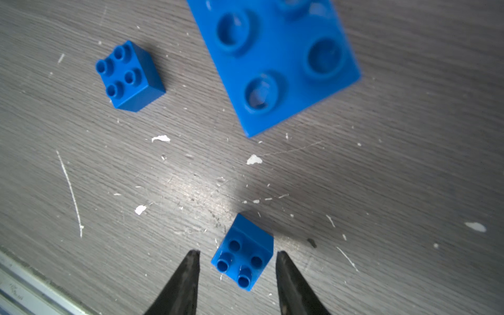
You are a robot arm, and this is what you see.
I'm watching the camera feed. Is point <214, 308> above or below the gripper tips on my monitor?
Below.
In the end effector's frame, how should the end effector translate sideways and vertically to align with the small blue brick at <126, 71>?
Left by 3.0 in, up by 3.3 in.
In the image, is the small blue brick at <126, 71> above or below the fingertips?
Above.
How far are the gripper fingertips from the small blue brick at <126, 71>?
5.1 in.
